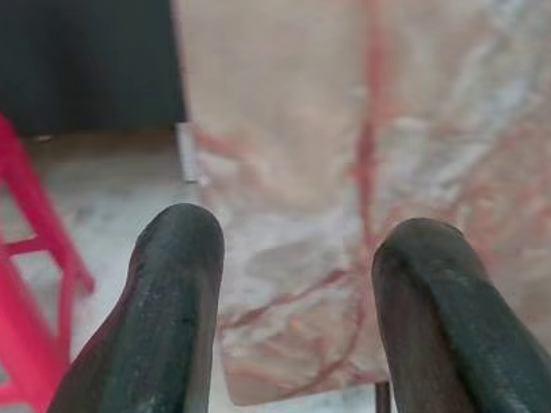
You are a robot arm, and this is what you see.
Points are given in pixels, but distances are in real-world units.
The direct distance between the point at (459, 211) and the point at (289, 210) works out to 0.157m.
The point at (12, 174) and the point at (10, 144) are 0.053m apart.
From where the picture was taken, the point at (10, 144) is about 0.774m away.
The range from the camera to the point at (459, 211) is 0.492m.
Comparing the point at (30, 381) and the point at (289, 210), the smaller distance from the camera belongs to the point at (289, 210).
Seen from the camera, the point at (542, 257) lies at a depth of 0.553m.
